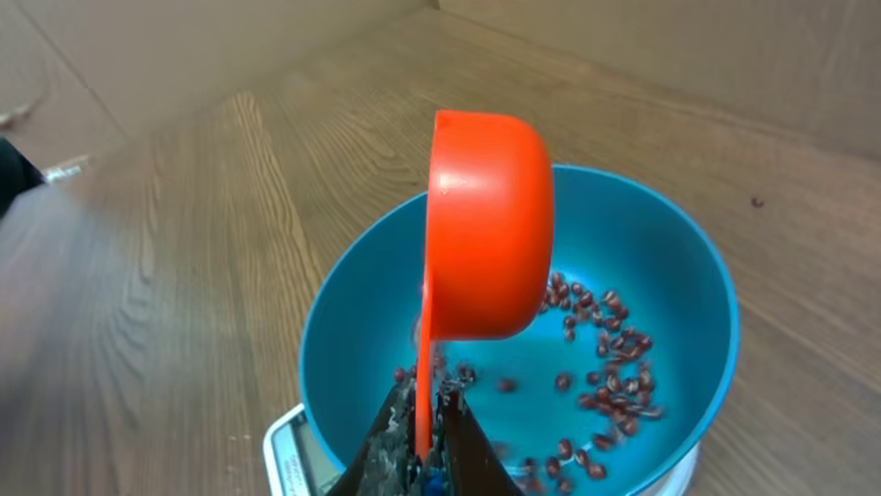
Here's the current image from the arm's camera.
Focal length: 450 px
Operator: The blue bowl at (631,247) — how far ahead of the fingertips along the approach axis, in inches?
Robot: About 5 in.
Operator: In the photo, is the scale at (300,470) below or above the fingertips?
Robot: Below.
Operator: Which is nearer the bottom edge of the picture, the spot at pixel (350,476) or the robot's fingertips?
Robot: The spot at pixel (350,476).
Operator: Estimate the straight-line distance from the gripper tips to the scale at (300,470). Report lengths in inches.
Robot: About 7 in.
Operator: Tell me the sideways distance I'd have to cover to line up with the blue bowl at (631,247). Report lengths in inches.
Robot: 4 in to the right.
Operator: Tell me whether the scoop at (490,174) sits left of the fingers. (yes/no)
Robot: No.
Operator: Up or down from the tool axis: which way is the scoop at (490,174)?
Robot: Up.
